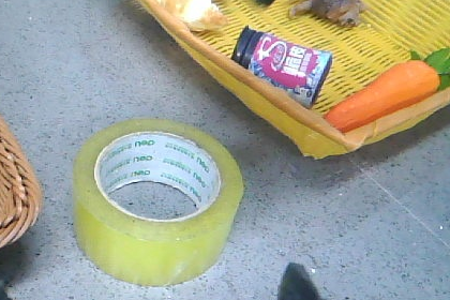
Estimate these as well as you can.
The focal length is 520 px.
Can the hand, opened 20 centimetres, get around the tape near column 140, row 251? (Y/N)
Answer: Y
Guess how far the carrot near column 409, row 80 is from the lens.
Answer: 44.6 centimetres
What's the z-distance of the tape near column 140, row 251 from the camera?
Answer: 31.1 centimetres
